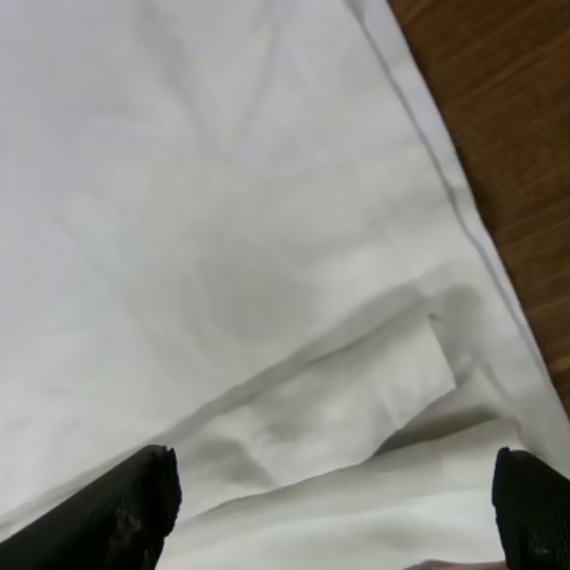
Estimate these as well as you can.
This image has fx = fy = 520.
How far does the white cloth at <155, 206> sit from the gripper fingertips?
Approximately 14.9 cm.

